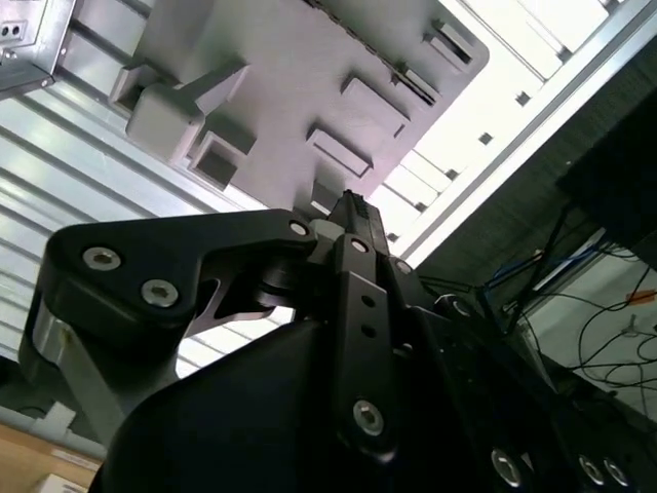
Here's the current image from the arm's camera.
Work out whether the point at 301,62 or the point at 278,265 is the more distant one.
the point at 301,62
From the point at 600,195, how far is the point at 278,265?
1.282 meters
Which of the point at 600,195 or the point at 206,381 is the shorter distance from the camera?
the point at 206,381
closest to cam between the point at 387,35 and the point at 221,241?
the point at 221,241
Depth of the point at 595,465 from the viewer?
0.081 meters
